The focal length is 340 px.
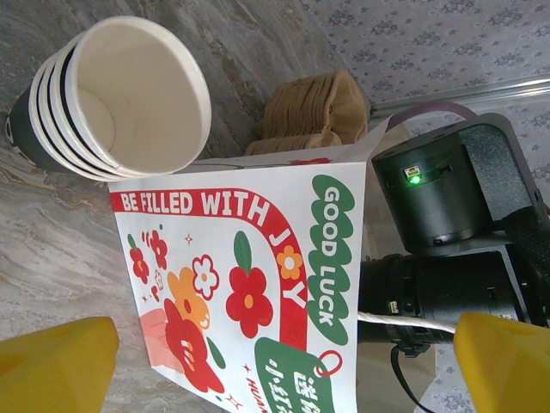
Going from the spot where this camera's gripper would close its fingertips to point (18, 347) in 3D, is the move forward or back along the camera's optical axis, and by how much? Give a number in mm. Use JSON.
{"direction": "back", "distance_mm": 20}

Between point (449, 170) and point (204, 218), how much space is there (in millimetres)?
160

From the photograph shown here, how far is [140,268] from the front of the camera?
327 millimetres

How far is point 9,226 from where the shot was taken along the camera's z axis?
269mm

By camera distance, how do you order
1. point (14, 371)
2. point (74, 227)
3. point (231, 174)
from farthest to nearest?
1. point (74, 227)
2. point (231, 174)
3. point (14, 371)

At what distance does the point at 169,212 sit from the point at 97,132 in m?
0.086

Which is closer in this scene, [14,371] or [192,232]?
[14,371]

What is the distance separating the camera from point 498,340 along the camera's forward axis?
0.076 m

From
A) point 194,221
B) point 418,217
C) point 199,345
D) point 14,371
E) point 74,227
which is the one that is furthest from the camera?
point 74,227

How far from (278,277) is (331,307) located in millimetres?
38

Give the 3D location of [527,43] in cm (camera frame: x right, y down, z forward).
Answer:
(46.4, -30.5, 62.4)

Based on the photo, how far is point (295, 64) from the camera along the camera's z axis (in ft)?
1.914

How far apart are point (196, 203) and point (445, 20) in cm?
61.4

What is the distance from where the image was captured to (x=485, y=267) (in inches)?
7.05

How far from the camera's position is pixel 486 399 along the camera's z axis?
80 mm

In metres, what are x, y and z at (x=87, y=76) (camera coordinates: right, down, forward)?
(-0.134, -0.091, 0.232)

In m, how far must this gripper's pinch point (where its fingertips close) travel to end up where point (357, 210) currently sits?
0.089

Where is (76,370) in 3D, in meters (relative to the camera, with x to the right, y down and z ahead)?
(-0.047, 0.038, 0.077)

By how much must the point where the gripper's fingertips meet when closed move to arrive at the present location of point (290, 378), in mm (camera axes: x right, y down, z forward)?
(6, 75, 124)

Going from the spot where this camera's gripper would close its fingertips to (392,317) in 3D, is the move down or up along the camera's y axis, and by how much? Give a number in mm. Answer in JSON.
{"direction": "down", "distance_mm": 31}

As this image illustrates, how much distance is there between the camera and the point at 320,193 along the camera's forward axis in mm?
179

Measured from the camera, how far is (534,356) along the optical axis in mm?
66

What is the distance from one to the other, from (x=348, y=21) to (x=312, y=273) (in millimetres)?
623

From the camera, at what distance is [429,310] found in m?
0.193

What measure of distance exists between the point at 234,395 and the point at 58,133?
0.225 meters

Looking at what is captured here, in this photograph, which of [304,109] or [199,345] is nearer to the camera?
[199,345]

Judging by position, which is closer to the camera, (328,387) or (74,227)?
(328,387)
